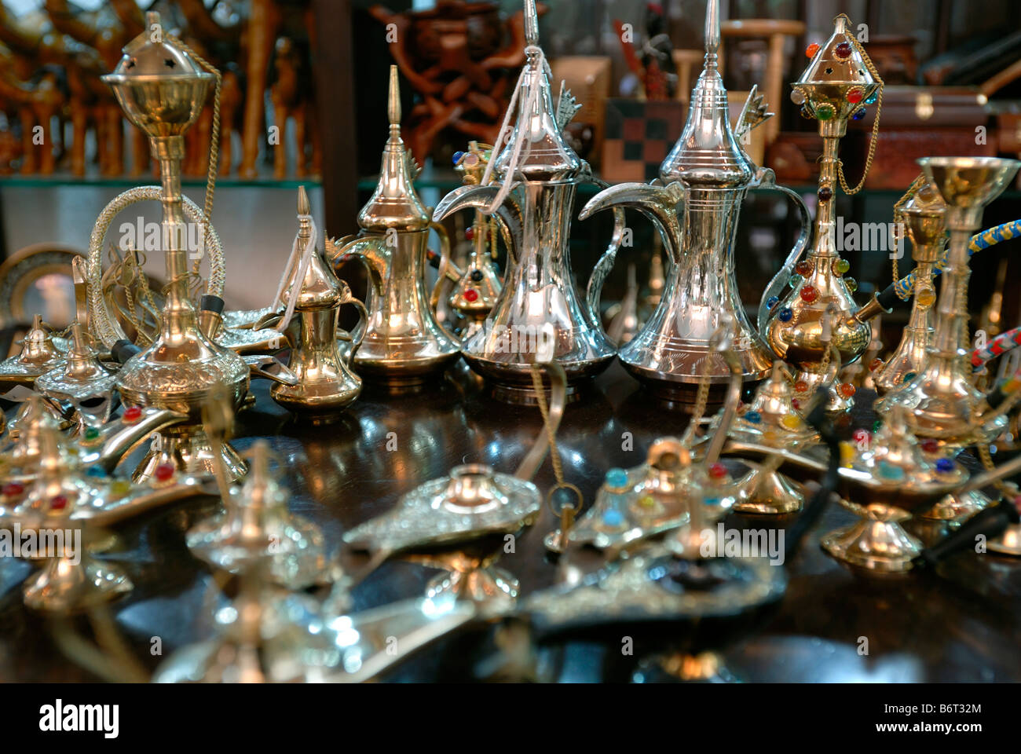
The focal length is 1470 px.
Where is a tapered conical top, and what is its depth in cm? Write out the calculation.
Pixel: (395, 180)
Edges: (395, 65), (395, 229)
Apparent size = 229 - 65 = 164 px
Physical size ≈ 12.1 cm
Distance from the camera = focal length · physical size / apparent size = 1470 · 12.1 / 164 = 108.5 cm
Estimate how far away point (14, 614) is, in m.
0.786
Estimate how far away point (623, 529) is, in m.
0.765
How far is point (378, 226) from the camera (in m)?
1.086
